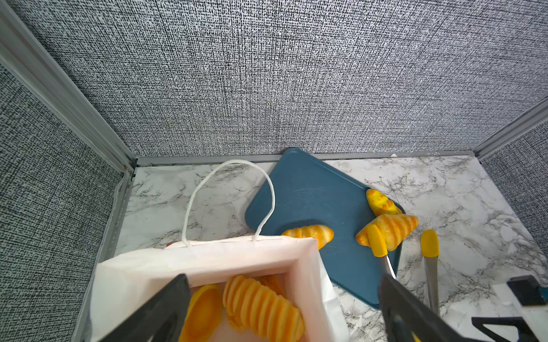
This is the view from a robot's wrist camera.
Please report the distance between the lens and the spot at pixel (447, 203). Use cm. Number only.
56.5
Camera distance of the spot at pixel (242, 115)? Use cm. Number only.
46.2
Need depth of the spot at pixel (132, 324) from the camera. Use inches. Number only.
2.5
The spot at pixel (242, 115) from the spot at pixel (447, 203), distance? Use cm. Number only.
63.2
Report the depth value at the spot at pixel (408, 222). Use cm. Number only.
42.4
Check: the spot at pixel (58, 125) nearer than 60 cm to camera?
Yes
